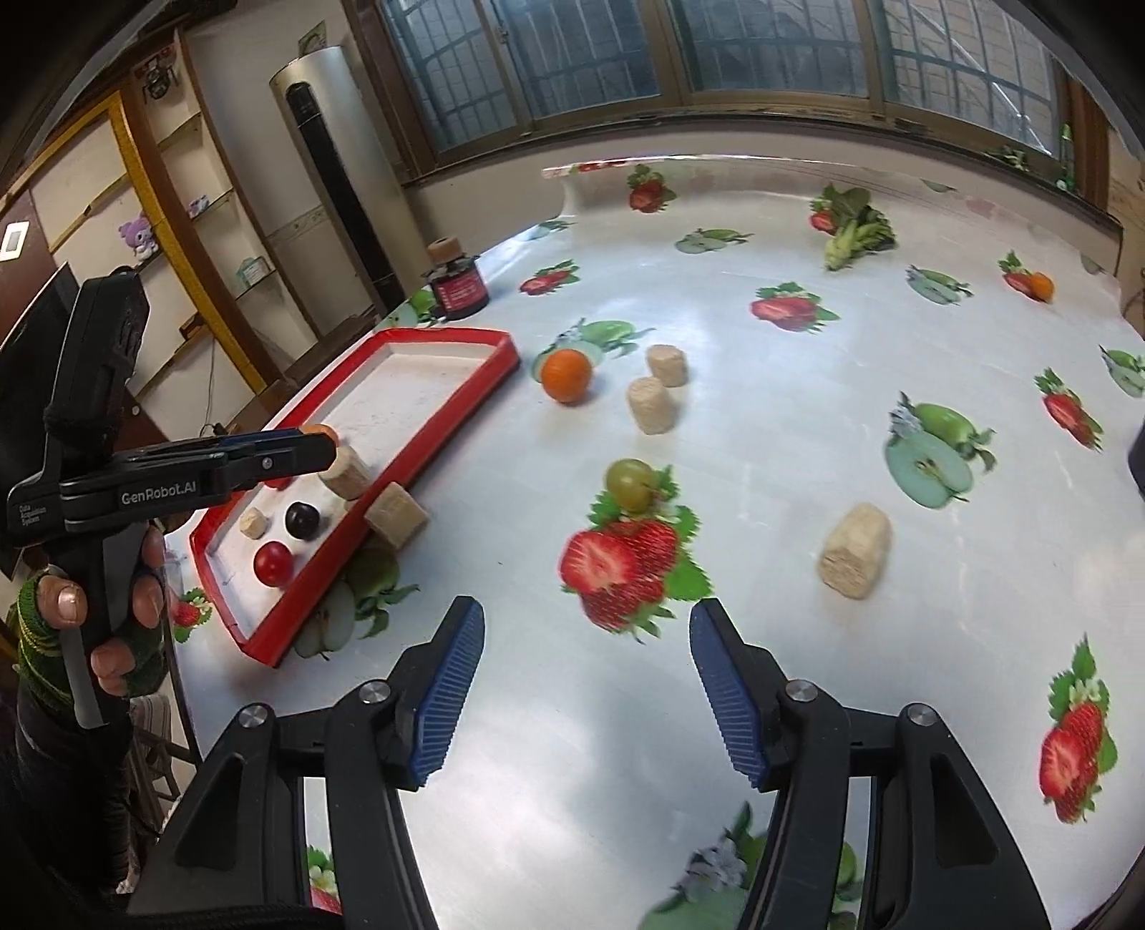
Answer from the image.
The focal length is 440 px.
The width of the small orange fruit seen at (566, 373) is 3.3 cm.
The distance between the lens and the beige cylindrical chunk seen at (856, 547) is 15.6 cm.
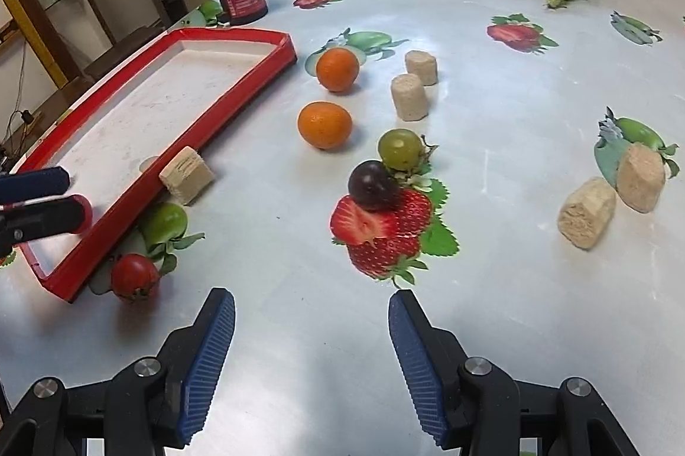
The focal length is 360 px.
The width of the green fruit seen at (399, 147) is 2.8 cm.
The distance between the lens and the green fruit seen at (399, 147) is 20.9 cm.
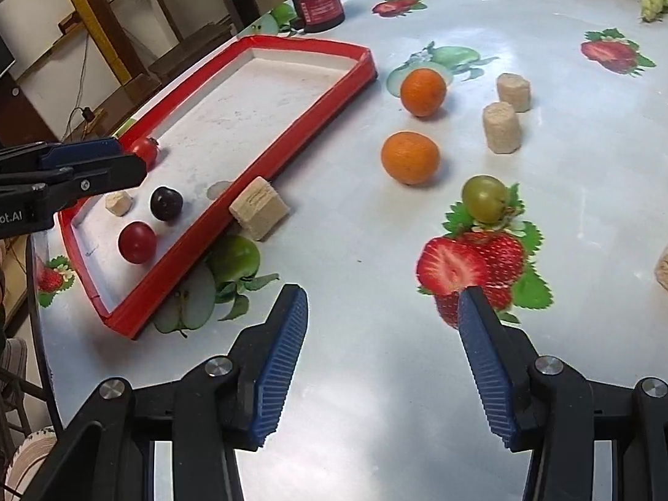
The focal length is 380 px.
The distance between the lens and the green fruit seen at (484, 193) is 20.0 cm.
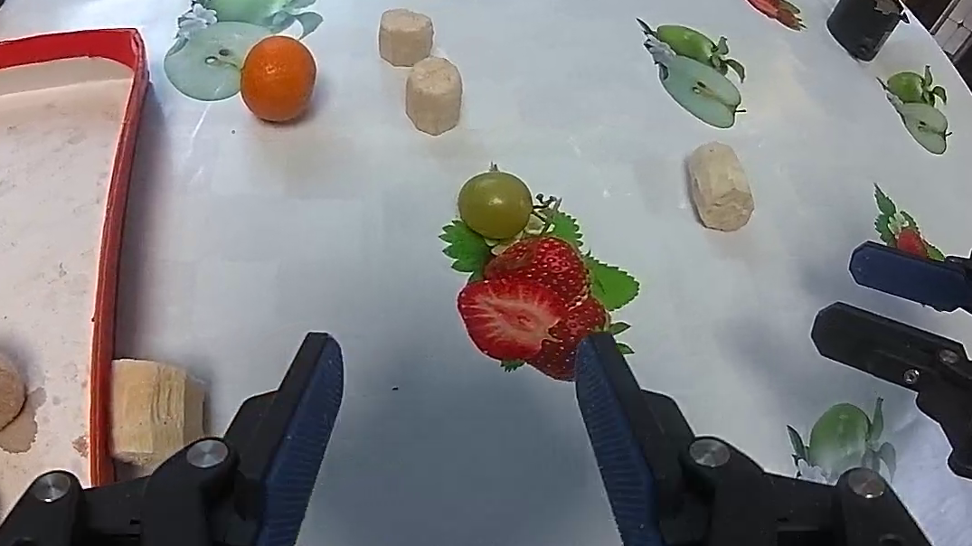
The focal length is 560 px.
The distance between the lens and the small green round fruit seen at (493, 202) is 20.8 cm.
